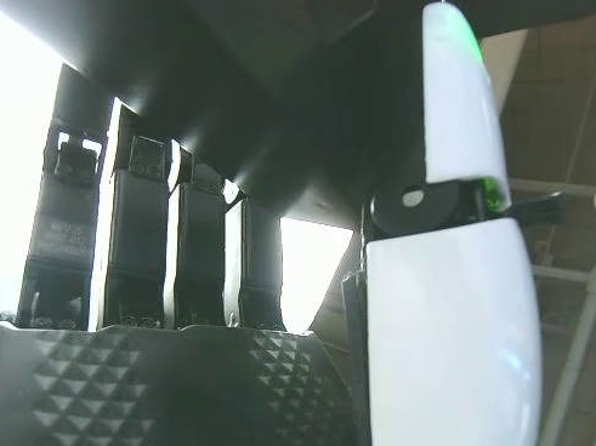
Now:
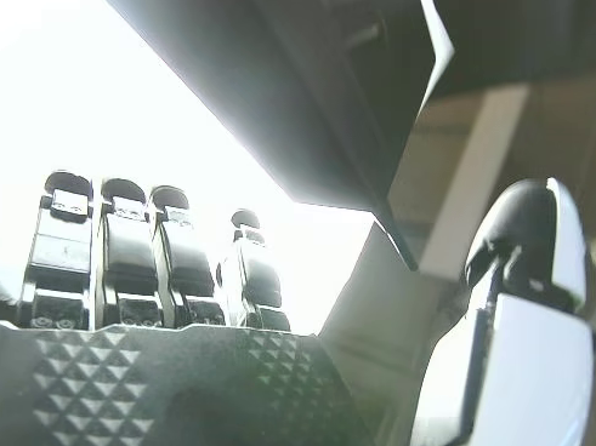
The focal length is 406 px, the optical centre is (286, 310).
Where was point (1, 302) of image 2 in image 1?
out of view
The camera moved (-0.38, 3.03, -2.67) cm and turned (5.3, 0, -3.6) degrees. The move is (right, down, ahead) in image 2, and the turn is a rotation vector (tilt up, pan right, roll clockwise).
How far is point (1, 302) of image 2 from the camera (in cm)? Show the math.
In image 1: out of view, so can't triangulate
Estimated depth ≈ 36.9 cm
